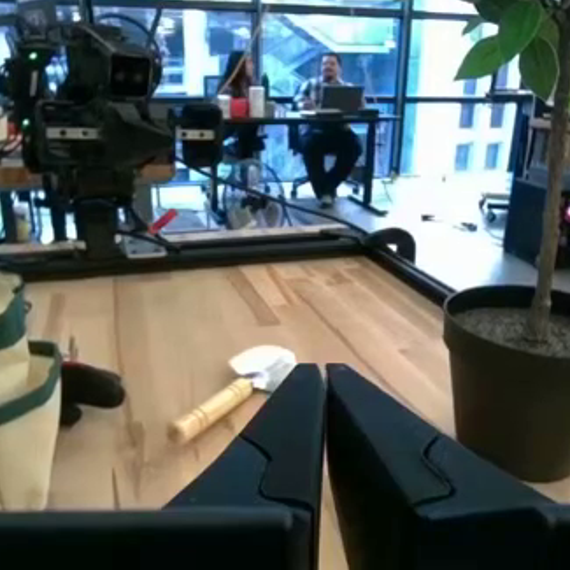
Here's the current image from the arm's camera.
What left-right shift would put the TCP in line with the wooden tool handle at (235, 393) (cm)? Digits only. Positive means left.
4.4
how far left right up down to get on the black plant pot at (532, 399)
I need it in cm. Digits only. Count left and down as positive.
-13.8, 11.9
quick check: the small trowel at (263, 363) left or right of the tool tip
left
What's the z-distance of the wooden tool handle at (235, 393) from the camera (cm)? Digits only.
43.5
Give the along-axis distance from the fingertip plane to the black plant pot at (532, 399). I need it in cm. Digits only.
19.8
